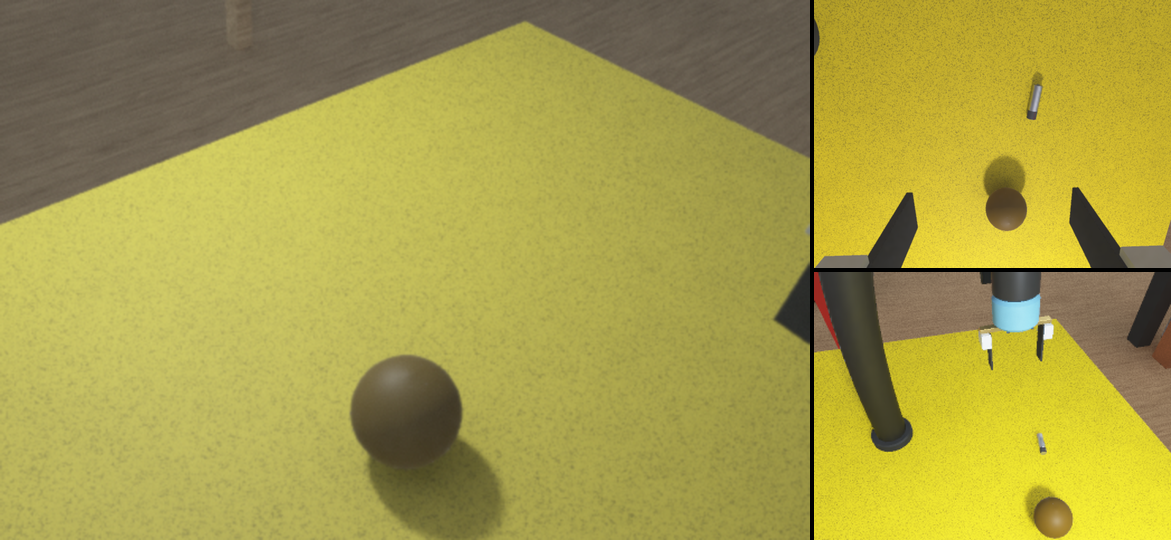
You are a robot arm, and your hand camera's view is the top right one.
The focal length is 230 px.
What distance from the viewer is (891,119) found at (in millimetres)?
342

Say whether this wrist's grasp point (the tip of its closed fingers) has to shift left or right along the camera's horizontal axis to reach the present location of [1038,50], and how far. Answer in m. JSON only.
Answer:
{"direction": "right", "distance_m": 0.062}

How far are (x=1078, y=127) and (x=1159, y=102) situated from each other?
0.128 meters

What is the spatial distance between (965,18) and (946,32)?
30 mm

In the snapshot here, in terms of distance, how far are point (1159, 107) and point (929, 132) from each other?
0.358 m

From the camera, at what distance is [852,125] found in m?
0.342

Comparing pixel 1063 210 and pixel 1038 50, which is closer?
pixel 1038 50

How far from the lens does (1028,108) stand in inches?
13.39

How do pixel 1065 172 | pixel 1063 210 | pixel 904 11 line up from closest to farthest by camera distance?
pixel 904 11
pixel 1065 172
pixel 1063 210

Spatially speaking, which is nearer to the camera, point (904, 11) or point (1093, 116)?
point (904, 11)

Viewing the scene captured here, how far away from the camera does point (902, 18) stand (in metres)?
0.294

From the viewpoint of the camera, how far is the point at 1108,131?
0.370 m

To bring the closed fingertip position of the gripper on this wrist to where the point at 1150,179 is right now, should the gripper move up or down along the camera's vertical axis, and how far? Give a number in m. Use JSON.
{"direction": "down", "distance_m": 0.045}

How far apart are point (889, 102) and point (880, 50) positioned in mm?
71

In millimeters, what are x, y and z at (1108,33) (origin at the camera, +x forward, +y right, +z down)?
(315, 157, -136)

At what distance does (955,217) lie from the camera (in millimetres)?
417

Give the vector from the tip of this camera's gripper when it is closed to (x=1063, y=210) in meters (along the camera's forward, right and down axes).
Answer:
(0.310, 0.130, 0.104)

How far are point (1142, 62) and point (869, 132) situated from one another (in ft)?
1.350

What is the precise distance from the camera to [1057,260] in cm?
47.1

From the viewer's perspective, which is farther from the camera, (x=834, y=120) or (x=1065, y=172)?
(x=1065, y=172)

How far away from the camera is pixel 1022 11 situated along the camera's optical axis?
0.980 ft

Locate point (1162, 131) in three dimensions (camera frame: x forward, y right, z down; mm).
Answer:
(375, 276, -5)

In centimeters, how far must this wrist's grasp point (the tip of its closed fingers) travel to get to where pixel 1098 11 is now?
30.7

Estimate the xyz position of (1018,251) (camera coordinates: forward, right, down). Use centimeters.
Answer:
(45.6, 5.2, 23.1)

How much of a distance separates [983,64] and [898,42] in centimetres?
11.5

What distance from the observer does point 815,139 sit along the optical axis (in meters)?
0.347

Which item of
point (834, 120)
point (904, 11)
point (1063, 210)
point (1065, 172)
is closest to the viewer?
point (904, 11)
